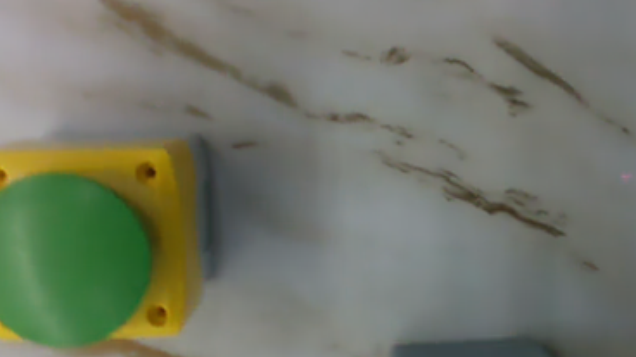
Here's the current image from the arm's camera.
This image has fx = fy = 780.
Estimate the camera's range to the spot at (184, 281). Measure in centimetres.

29.0

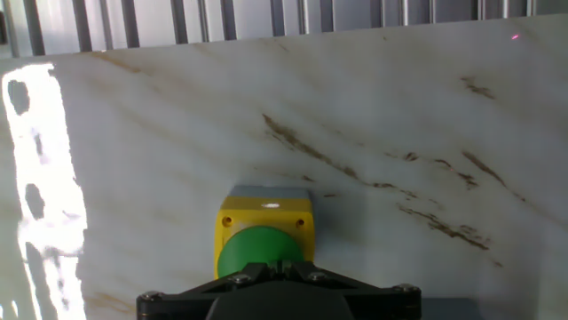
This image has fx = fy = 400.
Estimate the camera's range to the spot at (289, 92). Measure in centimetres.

33.6

